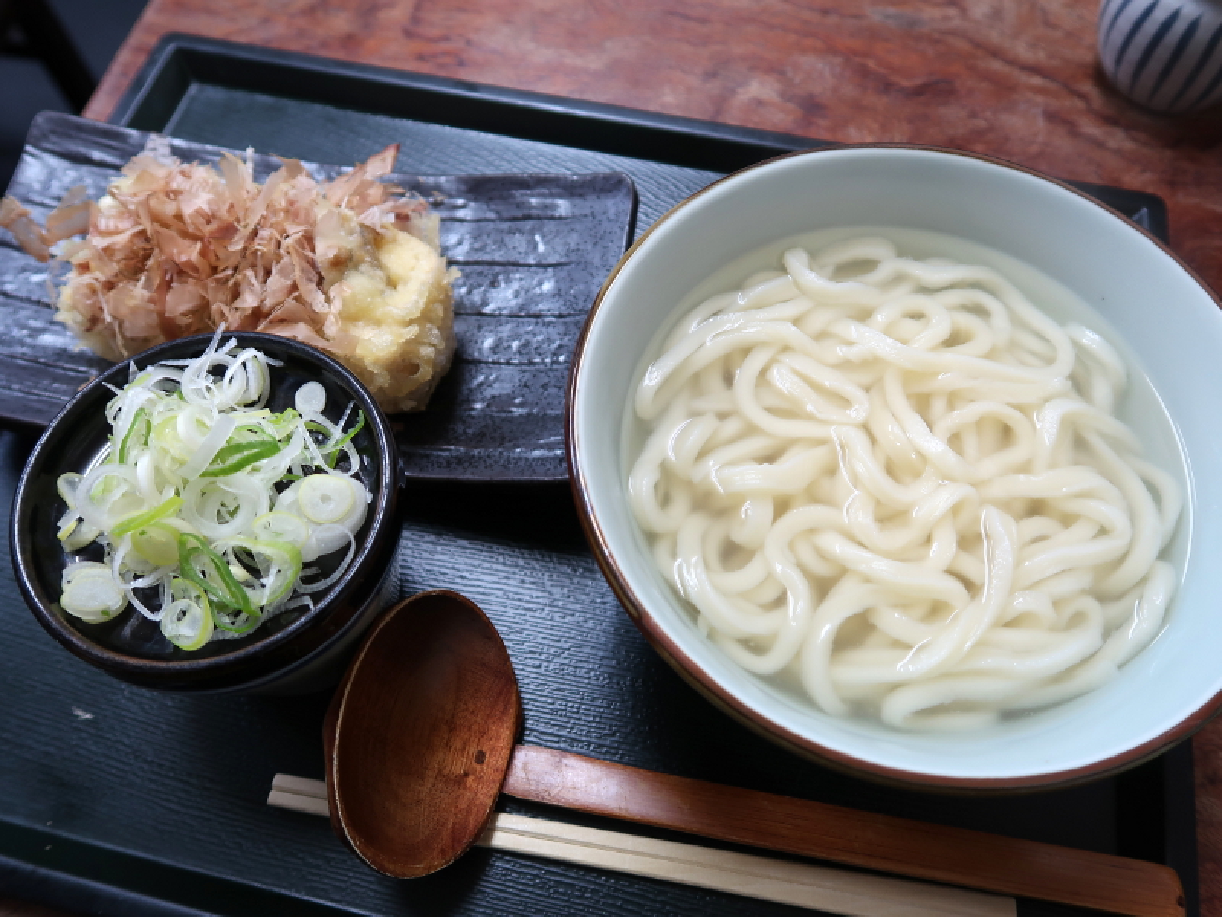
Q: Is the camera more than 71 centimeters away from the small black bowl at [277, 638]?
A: No.
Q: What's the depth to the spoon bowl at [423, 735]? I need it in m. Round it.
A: The distance between the lens and the spoon bowl at [423, 735] is 0.31 meters.
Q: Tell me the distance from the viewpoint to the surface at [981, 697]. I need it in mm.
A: Seen from the camera, the surface at [981, 697] lies at a depth of 290 millimeters.
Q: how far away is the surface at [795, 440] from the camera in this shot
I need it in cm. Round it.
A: The camera is separated from the surface at [795, 440] by 33 centimeters.
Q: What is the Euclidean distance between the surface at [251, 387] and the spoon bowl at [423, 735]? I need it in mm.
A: The estimated distance from the spoon bowl at [423, 735] to the surface at [251, 387] is 113 millimeters.
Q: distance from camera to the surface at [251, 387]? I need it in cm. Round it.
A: The range from the camera to the surface at [251, 387] is 33 centimeters.
